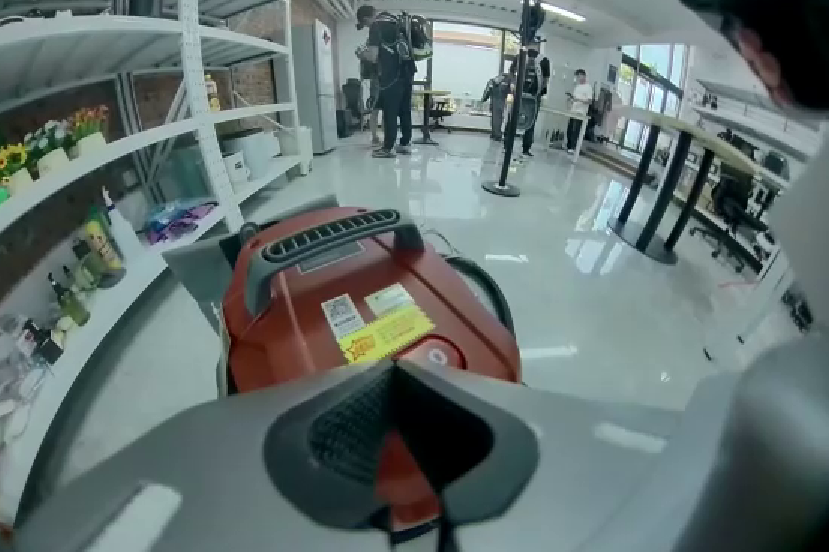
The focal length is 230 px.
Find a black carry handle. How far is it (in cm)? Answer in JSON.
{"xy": [299, 248], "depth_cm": 13.4}
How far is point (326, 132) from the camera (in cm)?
230.7
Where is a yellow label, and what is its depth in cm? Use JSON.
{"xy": [405, 326], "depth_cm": 13.8}
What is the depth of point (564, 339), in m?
0.558
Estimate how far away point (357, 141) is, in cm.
307.9
